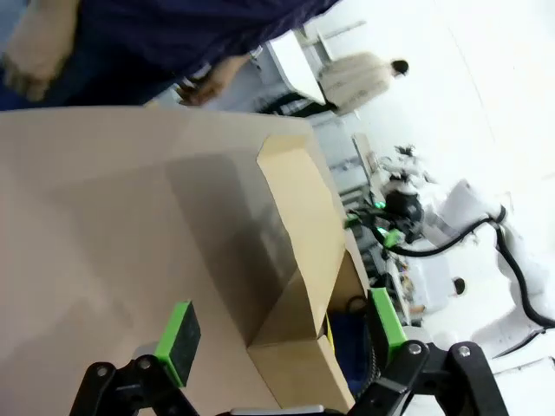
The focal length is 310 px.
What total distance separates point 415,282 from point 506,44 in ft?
10.77

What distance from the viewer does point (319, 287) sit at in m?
0.32

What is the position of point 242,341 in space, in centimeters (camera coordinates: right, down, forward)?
(-3.7, 13.7, 31.4)

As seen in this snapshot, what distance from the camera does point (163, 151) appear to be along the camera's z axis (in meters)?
0.29

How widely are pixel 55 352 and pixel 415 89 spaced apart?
4173 millimetres

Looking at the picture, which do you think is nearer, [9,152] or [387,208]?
[9,152]

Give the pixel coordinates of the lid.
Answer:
[299,217]

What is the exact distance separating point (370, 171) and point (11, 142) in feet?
7.99

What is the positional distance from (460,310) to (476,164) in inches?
73.86

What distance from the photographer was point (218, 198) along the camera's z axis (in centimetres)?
36.2

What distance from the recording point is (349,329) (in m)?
0.46

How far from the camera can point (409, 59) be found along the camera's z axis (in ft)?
11.14

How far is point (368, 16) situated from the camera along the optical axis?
338.8cm

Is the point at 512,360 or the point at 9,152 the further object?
the point at 512,360

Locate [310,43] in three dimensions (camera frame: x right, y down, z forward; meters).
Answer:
(0.372, -1.936, 3.230)

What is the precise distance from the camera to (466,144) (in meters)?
3.45

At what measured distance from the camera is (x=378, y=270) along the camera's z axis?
243.7cm

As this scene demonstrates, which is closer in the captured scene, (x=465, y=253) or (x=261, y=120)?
(x=261, y=120)
